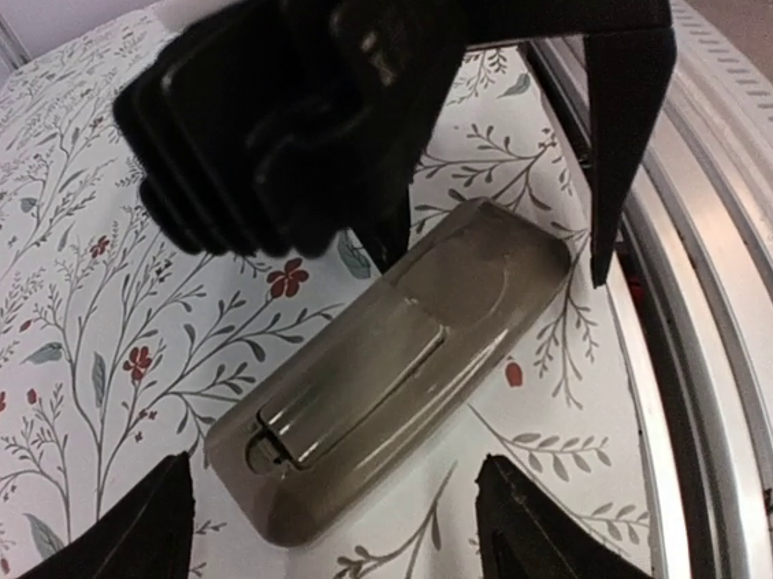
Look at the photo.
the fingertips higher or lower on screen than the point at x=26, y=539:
higher
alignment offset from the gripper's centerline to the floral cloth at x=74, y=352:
left by 12.4 centimeters and down by 4.3 centimeters
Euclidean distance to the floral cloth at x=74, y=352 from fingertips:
15.9 centimeters
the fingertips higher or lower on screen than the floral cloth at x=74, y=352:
lower
